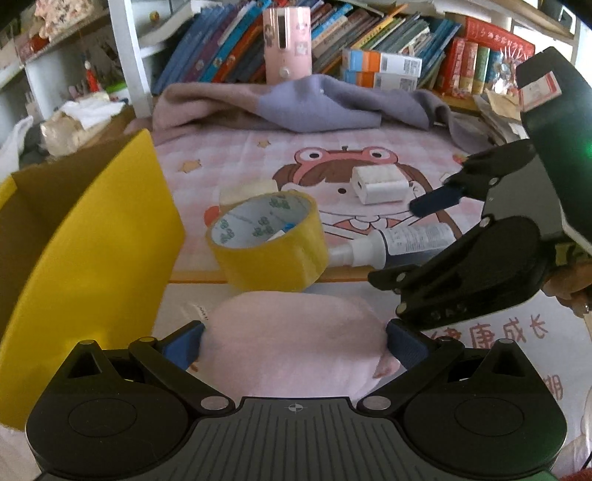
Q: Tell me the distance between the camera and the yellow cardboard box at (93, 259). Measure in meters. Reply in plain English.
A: The yellow cardboard box at (93, 259) has a depth from the camera of 0.13m.
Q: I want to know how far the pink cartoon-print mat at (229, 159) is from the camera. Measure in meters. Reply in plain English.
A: Relative to the camera, the pink cartoon-print mat at (229, 159) sits at a depth of 0.35m.
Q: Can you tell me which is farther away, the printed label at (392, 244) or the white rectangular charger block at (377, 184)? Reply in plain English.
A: Ranking the printed label at (392, 244) and the white rectangular charger block at (377, 184) by depth, the farther comes out as the white rectangular charger block.
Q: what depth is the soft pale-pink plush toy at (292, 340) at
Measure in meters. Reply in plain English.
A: The soft pale-pink plush toy at (292, 340) is at a depth of 0.12m.
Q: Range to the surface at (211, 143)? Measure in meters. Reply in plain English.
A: The distance from the camera to the surface at (211, 143) comes out to 0.38m.
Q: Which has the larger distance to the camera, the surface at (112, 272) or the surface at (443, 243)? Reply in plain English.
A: Of the surface at (112, 272) and the surface at (443, 243), the one with the larger depth is the surface at (443, 243).
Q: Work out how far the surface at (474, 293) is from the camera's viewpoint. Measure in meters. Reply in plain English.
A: The range from the camera to the surface at (474, 293) is 0.10m.
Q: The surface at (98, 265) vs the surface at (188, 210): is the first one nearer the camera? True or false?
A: True
